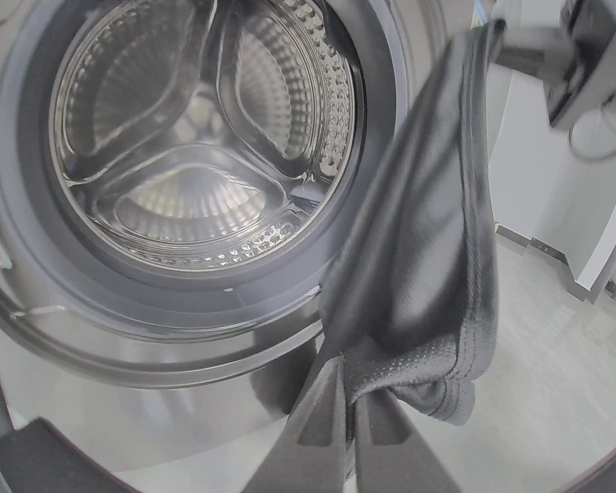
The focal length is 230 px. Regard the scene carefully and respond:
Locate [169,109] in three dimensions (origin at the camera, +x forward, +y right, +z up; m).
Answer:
(0.301, -0.230, 0.214)

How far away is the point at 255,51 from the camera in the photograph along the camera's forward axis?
0.327 meters

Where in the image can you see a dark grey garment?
(423, 256)

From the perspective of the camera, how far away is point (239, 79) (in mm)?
333

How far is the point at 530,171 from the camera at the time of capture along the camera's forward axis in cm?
138.6

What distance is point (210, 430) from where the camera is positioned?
0.860 ft

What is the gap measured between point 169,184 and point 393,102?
14.98 inches

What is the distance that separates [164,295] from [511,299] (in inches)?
50.75

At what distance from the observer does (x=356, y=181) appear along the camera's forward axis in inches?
9.99

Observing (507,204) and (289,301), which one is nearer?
(289,301)

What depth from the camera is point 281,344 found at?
251 millimetres

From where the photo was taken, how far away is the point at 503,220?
5.611 ft

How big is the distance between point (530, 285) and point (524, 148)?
139.4cm

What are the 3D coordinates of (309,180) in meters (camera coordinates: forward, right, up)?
(0.514, 0.002, 0.154)

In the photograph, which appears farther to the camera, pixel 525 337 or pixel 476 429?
pixel 525 337

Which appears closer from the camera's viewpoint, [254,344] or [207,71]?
[254,344]

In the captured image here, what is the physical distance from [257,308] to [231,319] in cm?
2.7

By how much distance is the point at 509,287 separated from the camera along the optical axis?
2.975 feet
